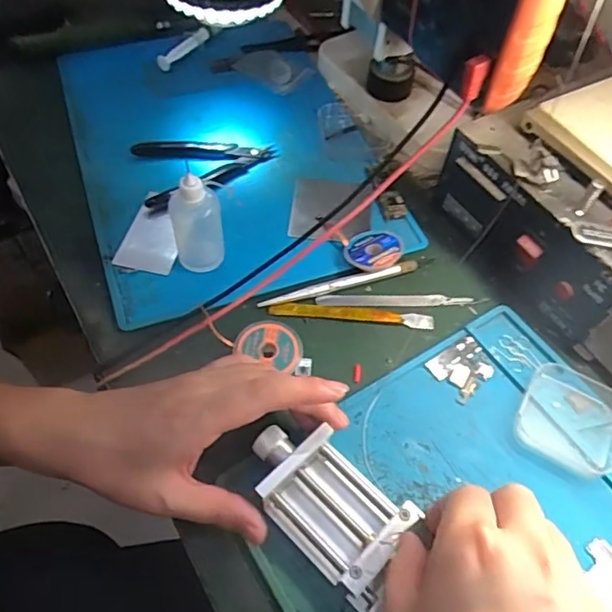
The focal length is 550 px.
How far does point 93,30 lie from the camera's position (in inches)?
22.47

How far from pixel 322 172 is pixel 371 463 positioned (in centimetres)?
26.5

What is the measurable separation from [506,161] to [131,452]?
1.006 feet

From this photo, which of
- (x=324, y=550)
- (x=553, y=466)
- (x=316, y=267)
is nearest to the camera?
(x=324, y=550)

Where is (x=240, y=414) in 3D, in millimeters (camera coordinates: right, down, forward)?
(-35, 57, 292)

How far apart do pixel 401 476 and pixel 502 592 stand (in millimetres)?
143

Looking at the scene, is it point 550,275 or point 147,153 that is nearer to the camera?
point 550,275

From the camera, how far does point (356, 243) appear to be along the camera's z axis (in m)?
0.436

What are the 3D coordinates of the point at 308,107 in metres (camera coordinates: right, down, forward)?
(0.002, -0.192, 0.536)

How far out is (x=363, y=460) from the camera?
351mm

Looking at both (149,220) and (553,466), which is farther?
(149,220)

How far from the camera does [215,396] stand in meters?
0.299

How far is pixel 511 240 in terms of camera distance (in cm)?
40.1

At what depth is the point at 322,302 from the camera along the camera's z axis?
41.8cm

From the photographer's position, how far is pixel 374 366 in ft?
1.266

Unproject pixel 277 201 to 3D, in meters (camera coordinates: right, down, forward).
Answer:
(-0.025, -0.088, 0.468)

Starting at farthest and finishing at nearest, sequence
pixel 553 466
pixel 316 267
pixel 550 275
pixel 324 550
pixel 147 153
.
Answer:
pixel 147 153
pixel 316 267
pixel 550 275
pixel 553 466
pixel 324 550

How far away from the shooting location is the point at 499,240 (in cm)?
41.0

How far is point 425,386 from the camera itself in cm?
38.2

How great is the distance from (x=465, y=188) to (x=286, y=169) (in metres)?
0.163

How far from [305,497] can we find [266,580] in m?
0.049

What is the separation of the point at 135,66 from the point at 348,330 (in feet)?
1.190

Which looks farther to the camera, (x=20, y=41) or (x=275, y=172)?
(x=20, y=41)
